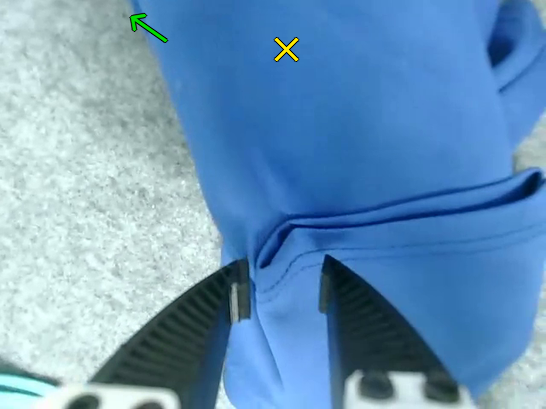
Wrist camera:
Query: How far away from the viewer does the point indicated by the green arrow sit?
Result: 4.8 inches
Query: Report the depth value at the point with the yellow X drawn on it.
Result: 4.7 inches
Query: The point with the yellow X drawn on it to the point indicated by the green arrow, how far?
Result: 1.9 inches
